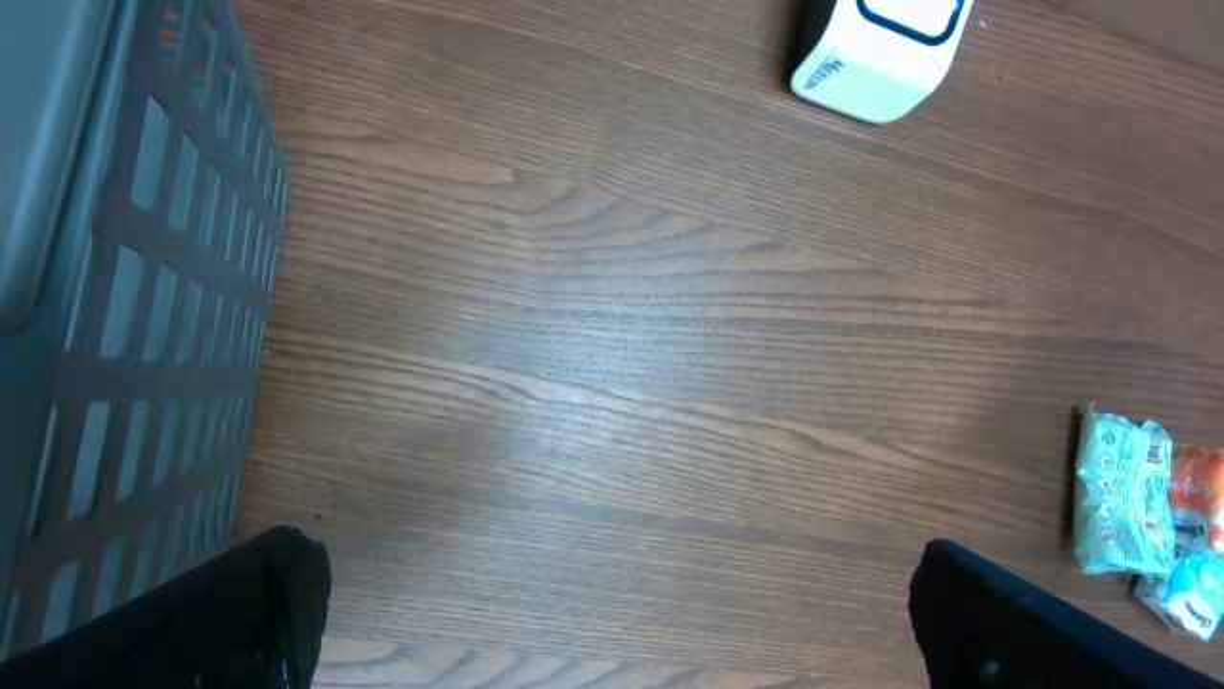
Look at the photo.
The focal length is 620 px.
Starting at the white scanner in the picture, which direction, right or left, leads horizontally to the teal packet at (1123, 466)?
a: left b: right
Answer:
b
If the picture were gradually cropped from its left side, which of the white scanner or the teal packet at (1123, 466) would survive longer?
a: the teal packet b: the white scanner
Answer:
a
